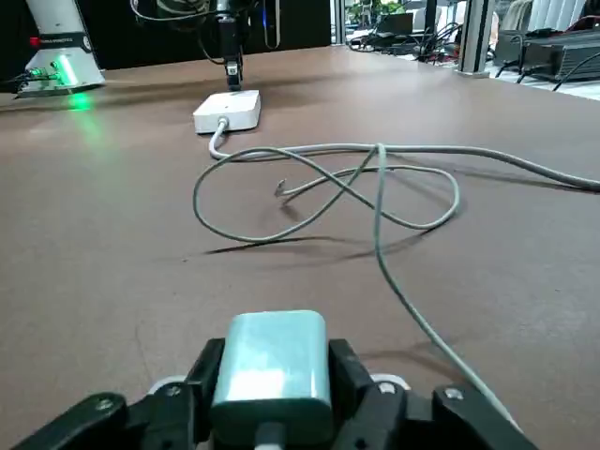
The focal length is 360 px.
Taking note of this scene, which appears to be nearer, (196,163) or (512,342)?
(512,342)

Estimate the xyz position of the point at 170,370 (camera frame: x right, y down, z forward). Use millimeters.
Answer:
(-59, 65, 164)

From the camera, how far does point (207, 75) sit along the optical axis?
112.7 centimetres

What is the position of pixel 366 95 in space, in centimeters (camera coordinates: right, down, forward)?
(11.9, -24.0, 66.2)

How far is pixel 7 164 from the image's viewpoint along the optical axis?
46.8cm

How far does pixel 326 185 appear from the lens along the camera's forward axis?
12.96 inches

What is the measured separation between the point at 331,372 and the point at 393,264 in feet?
0.328

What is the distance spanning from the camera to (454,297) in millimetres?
190

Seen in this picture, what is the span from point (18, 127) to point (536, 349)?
85.2cm

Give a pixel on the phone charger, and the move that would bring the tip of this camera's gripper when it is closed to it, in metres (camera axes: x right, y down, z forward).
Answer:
[273,376], offset (-0.001, -0.003, -0.030)

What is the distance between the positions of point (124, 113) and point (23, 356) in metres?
0.630

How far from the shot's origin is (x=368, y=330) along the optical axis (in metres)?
0.175

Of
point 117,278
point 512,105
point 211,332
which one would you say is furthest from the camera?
point 512,105

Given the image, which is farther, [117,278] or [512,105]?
[512,105]

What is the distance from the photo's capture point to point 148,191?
13.80 inches

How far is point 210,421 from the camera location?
0.396 feet

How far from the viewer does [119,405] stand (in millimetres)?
102

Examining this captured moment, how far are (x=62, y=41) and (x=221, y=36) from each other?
655 mm
